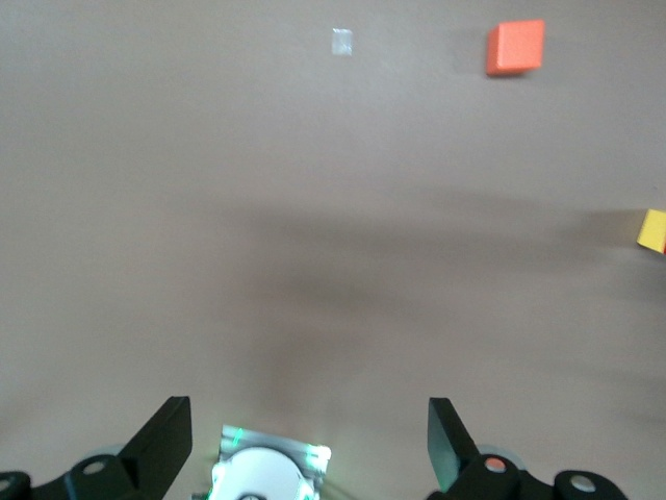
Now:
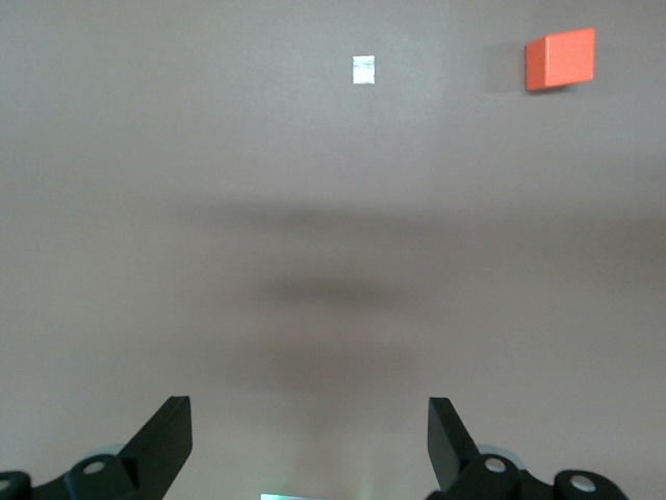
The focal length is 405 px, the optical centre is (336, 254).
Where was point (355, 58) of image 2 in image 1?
[335, 31]
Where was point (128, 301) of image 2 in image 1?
[119, 233]
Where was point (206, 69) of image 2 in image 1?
[204, 29]
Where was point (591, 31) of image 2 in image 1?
[540, 23]
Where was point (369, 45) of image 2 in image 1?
[348, 20]
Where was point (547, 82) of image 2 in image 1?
[502, 68]
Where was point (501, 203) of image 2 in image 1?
[456, 176]
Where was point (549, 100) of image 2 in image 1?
[506, 85]
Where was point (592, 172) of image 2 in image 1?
[541, 155]
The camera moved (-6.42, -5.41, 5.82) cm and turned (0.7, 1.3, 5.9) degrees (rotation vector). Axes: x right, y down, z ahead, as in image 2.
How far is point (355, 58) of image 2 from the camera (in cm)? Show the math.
Match in image 1: (335, 31)
Lens distortion: small
Without the rotation = (335, 31) rotated by (-0.7, -1.3, -5.9) degrees = (303, 39)
Parallax in x = 303 - 355 = -52 px
Pixels from centre = 303 - 336 = -33 px
Depth = (focal length * move right - pixels from centre * move ahead) / parallax = (405 * (-6.42) - (-33) * 5.82) / (-52) = (-2600.1 - (-192.06)) / (-52) = -2408.04 / (-52) = 46.3 cm
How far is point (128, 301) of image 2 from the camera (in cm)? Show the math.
Match in image 1: (119, 233)
Lens distortion: small
Without the rotation = (119, 233) rotated by (-0.7, -1.3, -5.9) degrees = (106, 261)
Parallax in y = 261 - 301 = -40 px
Pixels from centre = 261 - 254 = 7 px
Depth = (focal length * move down - pixels from centre * move ahead) / parallax = (405 * (-5.41) - 7 * 5.82) / (-40) = (-2191.05 - 40.74) / (-40) = -2231.79 / (-40) = 55.8 cm
